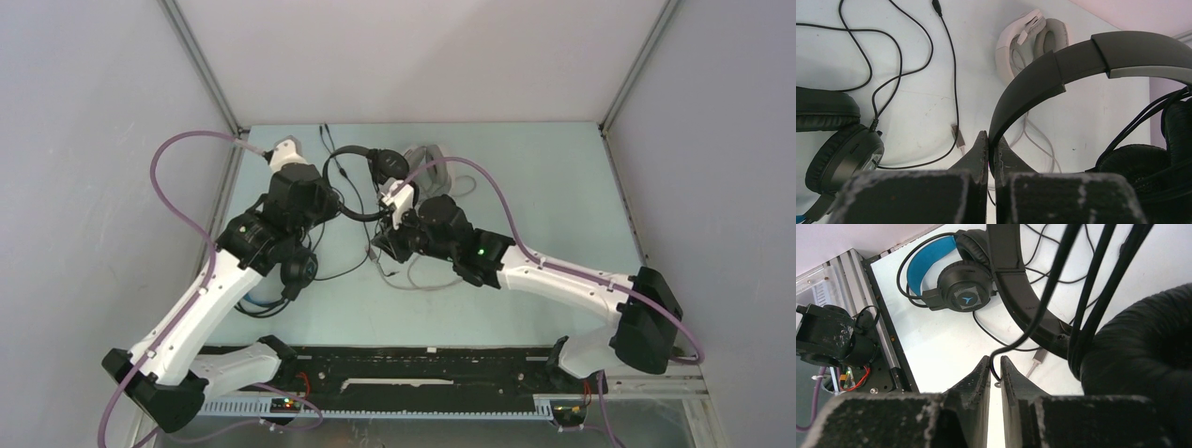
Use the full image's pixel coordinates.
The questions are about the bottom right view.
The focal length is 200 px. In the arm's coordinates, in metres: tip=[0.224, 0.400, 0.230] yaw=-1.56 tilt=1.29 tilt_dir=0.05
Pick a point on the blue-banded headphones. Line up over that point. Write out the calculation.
Blue-banded headphones: pixel (964, 294)
Where the gripper would land: (1014, 394)
Gap right in the picture ≈ -0.074 m
Gap up in the picture ≈ 0.161 m
Picture right, in the arm's axes = (cos(yaw), sin(yaw)) = (cos(-1.56), sin(-1.56)) = (0.011, -1.000)
Picture up, in the arm's axes = (-sin(yaw), cos(yaw)) = (1.000, 0.011)
Move = gap right · picture right + gap up · picture up = -0.074 · (0.011, -1.000) + 0.161 · (1.000, 0.011) = (0.160, 0.076) m
New position = tip + move = (0.224, 0.400) + (0.160, 0.076) = (0.384, 0.476) m
Distance to move = √(0.160² + 0.076²) = 0.177 m
Lined up already (within 0.02 m)? 0.177 ≥ 0.02, so no
